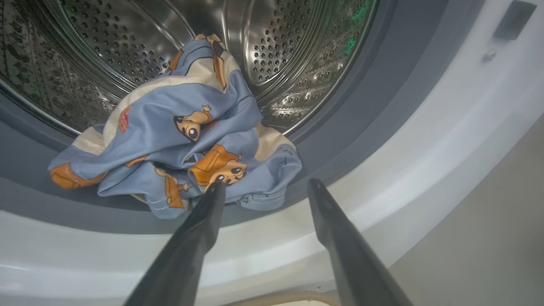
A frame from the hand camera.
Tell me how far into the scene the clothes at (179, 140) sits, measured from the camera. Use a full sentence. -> From where the picture was taken, the clothes at (179, 140) is about 151 mm away.
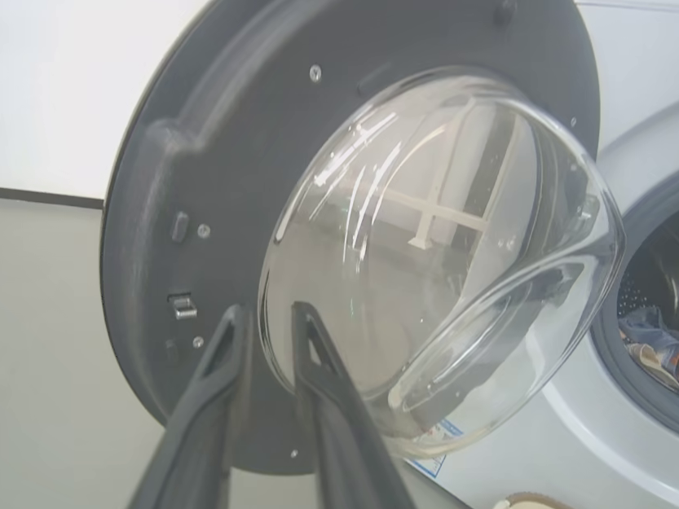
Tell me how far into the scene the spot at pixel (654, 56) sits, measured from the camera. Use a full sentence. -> From where the picture was taken, the spot at pixel (654, 56) is about 395 mm away.
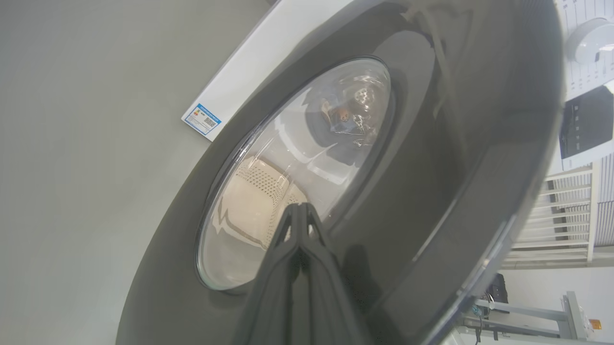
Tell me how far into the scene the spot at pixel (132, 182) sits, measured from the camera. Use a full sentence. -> From where the picture was taken, the spot at pixel (132, 182) is about 520 mm away.
